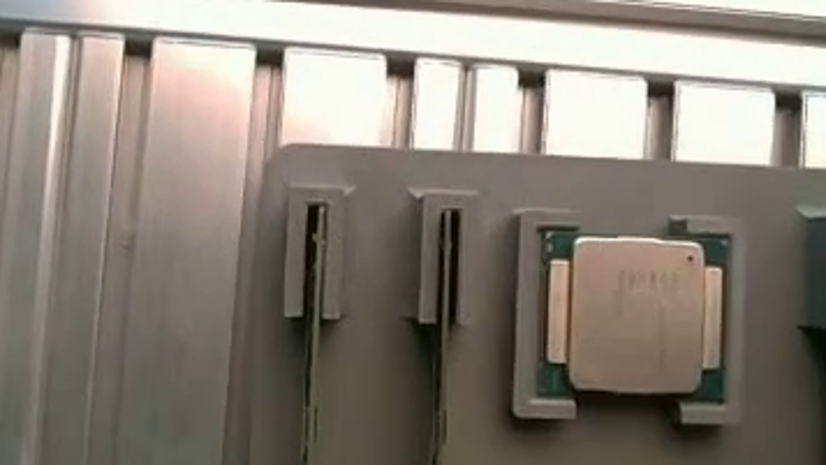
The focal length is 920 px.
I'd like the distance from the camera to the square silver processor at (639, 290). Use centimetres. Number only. 25.4
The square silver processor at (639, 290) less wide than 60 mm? Yep
